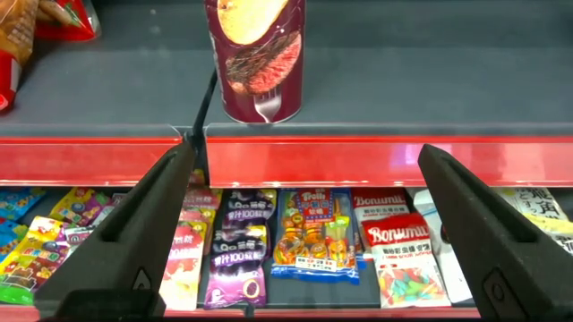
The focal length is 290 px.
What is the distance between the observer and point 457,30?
0.356 m

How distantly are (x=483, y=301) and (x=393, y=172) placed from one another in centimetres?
15.5

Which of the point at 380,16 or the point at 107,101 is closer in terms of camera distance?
the point at 107,101

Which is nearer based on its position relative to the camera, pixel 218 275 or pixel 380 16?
pixel 380 16

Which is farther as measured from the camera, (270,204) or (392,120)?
(270,204)

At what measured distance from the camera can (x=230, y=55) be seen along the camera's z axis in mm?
189

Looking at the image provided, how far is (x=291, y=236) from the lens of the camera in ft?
1.956

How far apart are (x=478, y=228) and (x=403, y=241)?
21.65 inches

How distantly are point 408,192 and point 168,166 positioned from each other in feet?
2.073

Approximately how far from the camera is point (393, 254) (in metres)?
0.580

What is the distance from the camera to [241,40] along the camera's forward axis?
7.12 inches

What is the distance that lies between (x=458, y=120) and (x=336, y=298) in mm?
435

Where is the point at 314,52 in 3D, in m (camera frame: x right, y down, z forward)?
(0.033, -0.125, 0.320)

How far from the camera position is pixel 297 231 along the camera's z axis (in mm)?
602

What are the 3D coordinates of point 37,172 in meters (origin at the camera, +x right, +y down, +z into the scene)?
(-0.200, 0.005, 0.235)

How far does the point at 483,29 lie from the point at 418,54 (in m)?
0.119

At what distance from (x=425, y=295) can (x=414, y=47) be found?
17.99 inches

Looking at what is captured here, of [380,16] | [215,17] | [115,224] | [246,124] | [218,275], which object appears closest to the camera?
[115,224]

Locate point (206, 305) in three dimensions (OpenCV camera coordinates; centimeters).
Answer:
(-14.2, 25.5, 52.9)

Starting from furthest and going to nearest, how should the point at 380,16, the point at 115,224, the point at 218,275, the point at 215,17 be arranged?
the point at 218,275 → the point at 380,16 → the point at 215,17 → the point at 115,224

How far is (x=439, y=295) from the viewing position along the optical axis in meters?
0.550

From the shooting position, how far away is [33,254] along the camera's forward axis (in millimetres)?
534

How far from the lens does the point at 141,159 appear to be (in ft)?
0.755
